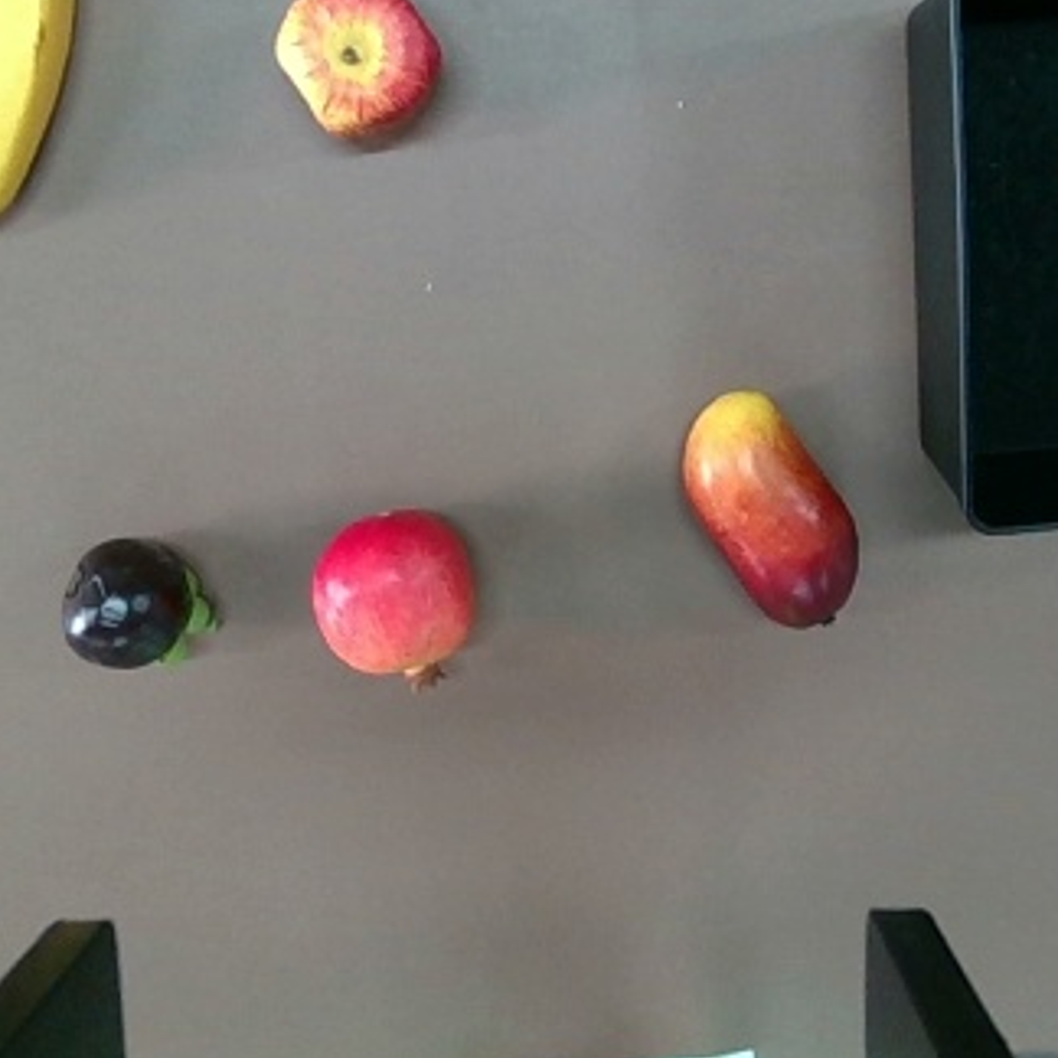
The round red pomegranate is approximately 0.07 m in width.
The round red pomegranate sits 0.58 m from the camera.
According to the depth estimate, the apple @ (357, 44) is 0.53 m from the camera.
